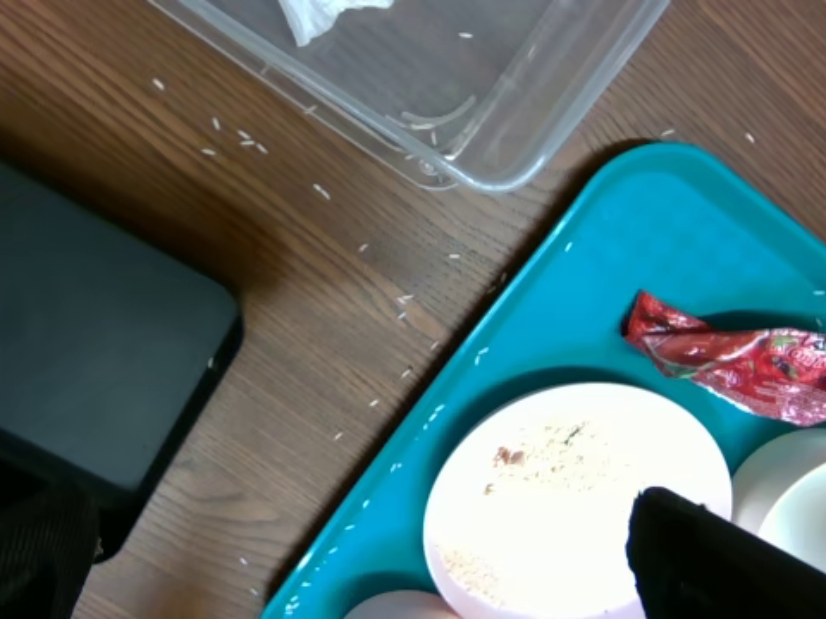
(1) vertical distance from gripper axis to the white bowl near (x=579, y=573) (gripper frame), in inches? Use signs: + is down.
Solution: 9.5
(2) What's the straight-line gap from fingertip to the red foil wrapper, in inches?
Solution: 12.3
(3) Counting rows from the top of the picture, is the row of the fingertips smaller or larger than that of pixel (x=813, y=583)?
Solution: smaller
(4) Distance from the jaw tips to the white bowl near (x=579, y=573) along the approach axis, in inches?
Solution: 7.0
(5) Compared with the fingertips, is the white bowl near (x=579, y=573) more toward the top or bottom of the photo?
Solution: bottom
